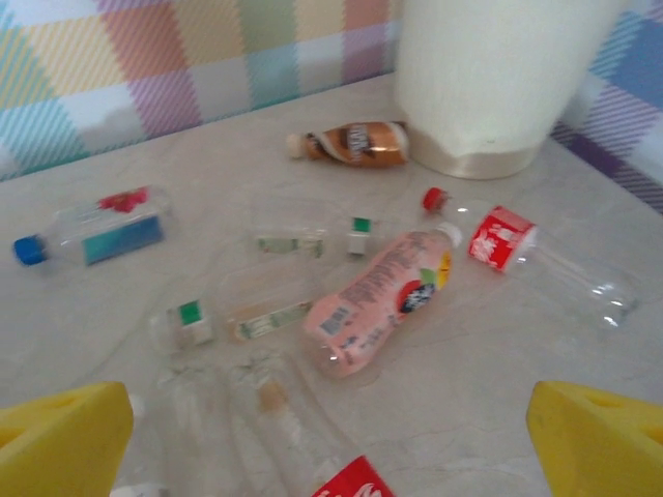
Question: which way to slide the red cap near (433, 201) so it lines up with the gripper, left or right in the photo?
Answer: left

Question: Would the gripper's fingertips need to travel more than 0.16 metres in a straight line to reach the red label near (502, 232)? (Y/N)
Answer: Y

